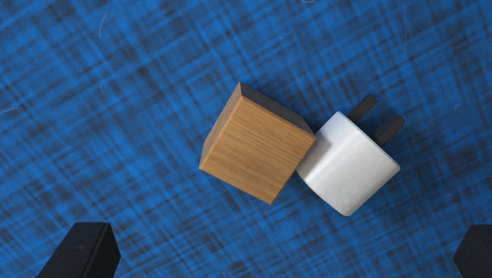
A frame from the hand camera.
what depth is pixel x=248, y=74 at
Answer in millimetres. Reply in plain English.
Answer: The depth of pixel x=248, y=74 is 202 millimeters.
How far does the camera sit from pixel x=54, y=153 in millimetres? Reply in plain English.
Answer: Pixel x=54, y=153 lies at roughly 212 millimeters from the camera.
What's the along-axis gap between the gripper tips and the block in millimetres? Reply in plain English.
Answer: The approach-axis offset between the TCP and the block is 77 millimeters.
